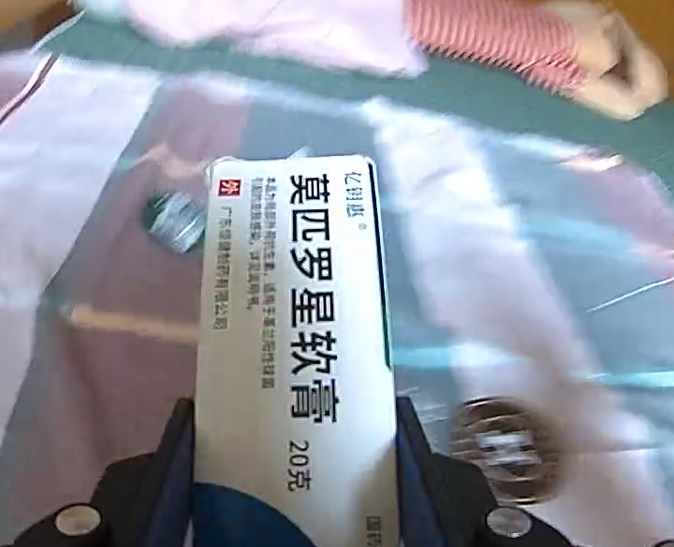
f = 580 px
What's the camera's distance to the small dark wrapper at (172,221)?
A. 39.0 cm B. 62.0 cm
A

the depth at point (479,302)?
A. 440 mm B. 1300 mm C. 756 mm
A

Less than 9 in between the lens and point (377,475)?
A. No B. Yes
B

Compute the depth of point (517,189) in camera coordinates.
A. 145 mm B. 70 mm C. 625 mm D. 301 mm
C

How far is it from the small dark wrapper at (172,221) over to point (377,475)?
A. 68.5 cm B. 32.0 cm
B

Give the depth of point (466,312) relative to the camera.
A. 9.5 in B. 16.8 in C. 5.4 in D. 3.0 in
B

